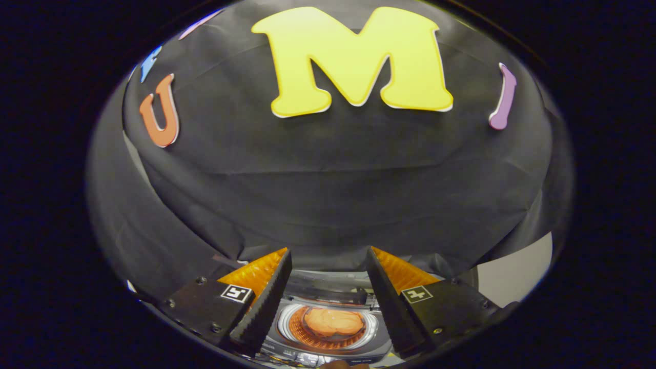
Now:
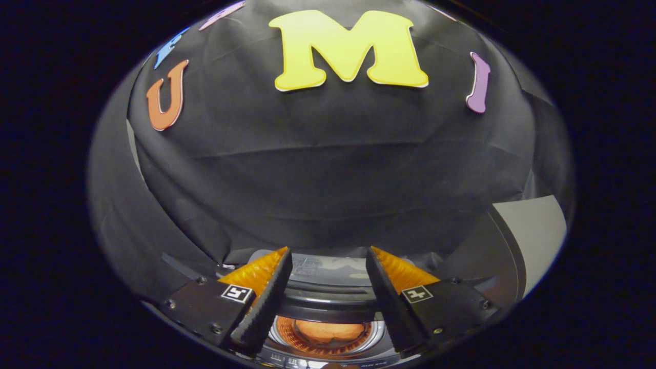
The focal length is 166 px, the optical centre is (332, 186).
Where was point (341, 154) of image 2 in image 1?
[350, 170]
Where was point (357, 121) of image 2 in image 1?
[365, 144]
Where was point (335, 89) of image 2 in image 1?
[343, 114]
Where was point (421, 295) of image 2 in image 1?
on the gripper
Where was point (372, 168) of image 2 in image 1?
[377, 182]
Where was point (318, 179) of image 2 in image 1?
[331, 189]
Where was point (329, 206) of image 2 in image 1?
[340, 211]
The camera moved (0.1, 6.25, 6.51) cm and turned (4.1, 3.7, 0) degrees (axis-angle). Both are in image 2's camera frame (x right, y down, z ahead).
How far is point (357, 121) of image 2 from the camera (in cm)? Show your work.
Match in image 1: (365, 144)
Lens distortion: too large to triangulate
Estimated depth ≈ 29.5 cm
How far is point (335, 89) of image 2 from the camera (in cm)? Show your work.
Match in image 1: (343, 114)
Lens distortion: too large to triangulate
Estimated depth ≈ 25.1 cm
